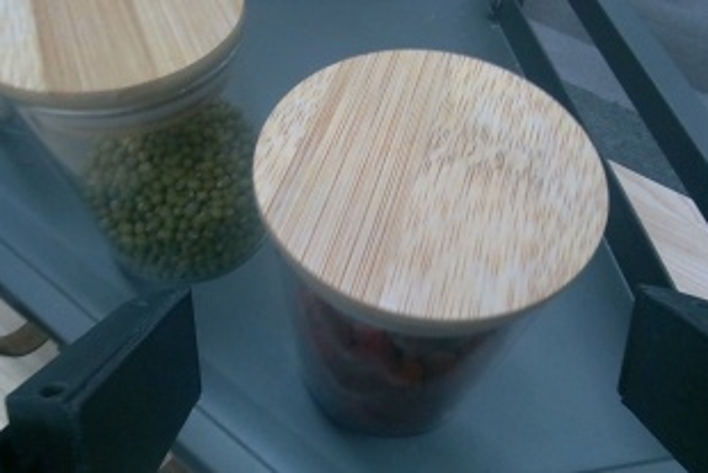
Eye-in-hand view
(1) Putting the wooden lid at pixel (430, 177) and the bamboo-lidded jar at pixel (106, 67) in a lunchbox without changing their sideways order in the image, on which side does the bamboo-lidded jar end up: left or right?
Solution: Left.
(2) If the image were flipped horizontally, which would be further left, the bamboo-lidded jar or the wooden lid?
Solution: The wooden lid.
